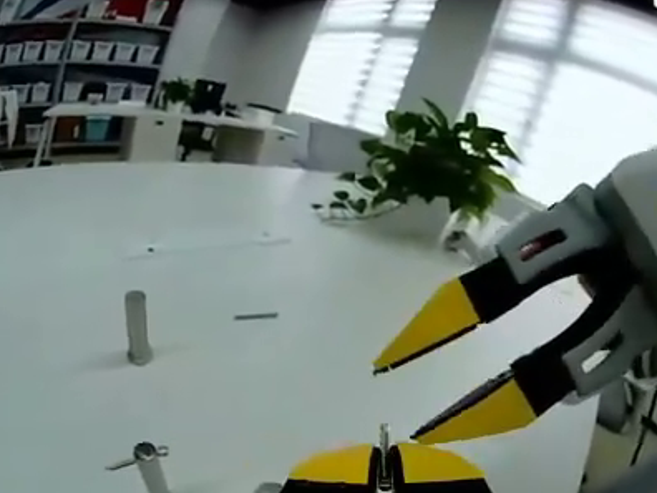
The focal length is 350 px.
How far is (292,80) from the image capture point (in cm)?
417.3

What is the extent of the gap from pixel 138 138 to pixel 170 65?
264.5 centimetres

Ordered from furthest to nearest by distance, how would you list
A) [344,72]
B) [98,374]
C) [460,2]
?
1. [344,72]
2. [460,2]
3. [98,374]

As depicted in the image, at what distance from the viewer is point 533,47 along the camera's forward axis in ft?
6.63

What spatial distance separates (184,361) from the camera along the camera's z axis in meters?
0.29

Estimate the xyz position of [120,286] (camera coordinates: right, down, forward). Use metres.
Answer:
(-0.253, 0.039, 0.369)

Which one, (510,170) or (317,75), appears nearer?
(510,170)

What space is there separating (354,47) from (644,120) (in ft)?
9.61

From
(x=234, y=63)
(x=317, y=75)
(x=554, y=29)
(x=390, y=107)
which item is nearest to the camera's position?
(x=554, y=29)

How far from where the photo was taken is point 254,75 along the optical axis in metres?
4.82

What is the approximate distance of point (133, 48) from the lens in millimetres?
3657

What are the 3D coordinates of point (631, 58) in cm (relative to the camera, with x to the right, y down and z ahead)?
(196.0, -141.4, 147.4)

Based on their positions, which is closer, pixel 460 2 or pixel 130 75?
pixel 460 2

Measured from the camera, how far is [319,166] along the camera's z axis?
4.731 ft

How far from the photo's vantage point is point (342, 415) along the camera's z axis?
28.1cm

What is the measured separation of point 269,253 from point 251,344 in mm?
236

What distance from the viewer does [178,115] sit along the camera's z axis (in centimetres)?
251.6

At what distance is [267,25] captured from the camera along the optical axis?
4664 millimetres

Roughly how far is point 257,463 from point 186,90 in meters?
3.31

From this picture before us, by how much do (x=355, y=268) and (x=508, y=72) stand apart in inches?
97.69

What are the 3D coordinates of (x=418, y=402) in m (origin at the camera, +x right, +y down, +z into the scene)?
(0.088, 0.155, 0.317)

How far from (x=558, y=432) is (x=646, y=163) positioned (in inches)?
14.04

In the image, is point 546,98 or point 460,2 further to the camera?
point 460,2
